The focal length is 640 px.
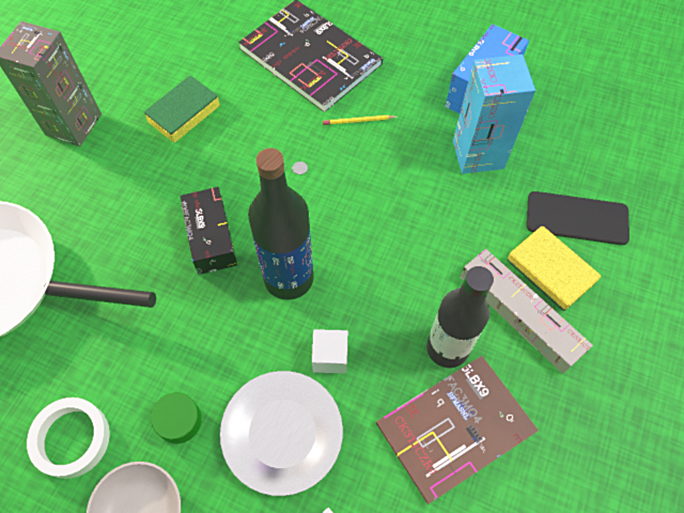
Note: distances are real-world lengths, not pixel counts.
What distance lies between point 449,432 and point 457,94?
547mm

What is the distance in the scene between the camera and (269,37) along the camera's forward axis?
1166 millimetres

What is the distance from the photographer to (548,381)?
897mm

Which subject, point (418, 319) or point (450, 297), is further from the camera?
point (418, 319)

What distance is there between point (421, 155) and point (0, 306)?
69.7cm

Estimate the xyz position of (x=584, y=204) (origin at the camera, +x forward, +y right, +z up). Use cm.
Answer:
(101.6, 37.4, 8.0)

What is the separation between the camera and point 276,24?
3.876ft

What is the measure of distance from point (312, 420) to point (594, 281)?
447 mm

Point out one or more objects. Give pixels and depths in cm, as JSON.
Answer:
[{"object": "box", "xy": [49, 82], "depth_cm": 94.9}, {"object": "bottle", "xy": [461, 320], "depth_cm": 76.7}, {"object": "sponge", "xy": [182, 108], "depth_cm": 107.7}, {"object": "phone", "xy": [578, 217], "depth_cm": 100.6}]

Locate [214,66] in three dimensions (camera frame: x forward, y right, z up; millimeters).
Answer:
(1156, -232, 344)

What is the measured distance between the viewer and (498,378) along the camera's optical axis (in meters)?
0.885

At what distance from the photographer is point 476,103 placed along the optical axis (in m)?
0.930

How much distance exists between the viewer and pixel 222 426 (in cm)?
84.5

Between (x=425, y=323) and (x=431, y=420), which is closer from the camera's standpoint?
(x=431, y=420)

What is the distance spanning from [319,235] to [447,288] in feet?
0.690

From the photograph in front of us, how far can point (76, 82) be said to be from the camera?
1.011 metres

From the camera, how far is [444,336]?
32.14 inches

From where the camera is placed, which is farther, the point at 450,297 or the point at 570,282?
the point at 570,282
